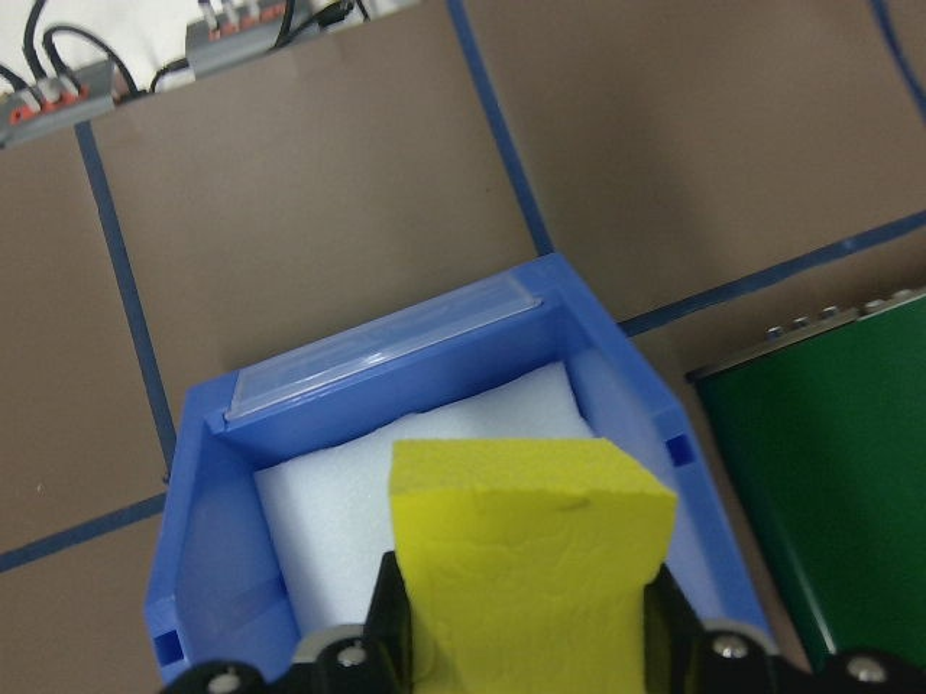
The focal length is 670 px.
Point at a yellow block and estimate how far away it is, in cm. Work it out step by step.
Position in the image: (531, 542)
Edges: (401, 566), (657, 566)
Size in the image = 657 - 401 = 256 px
True size ≈ 5.1 cm
Depth = focal length × true size / size in the image = 670 × 5.1 / 256 = 13.3 cm
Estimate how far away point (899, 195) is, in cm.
39.0
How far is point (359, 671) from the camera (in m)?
0.10
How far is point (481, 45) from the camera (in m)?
0.41
